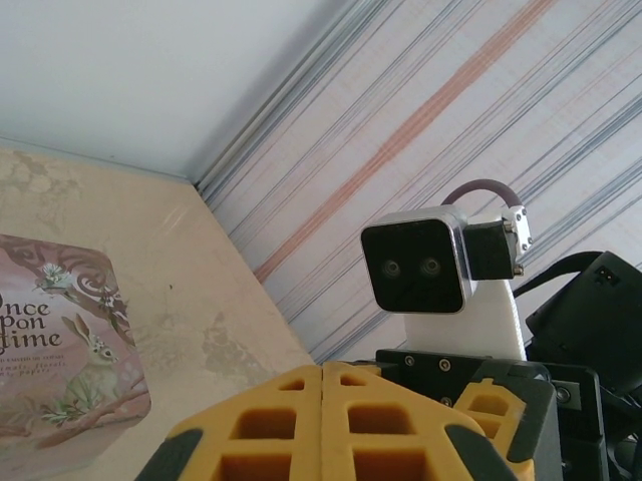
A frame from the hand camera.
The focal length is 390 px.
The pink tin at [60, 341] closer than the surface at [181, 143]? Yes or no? yes
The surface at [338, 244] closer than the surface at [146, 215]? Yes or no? no
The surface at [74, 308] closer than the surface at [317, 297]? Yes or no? yes
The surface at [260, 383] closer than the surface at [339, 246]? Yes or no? yes
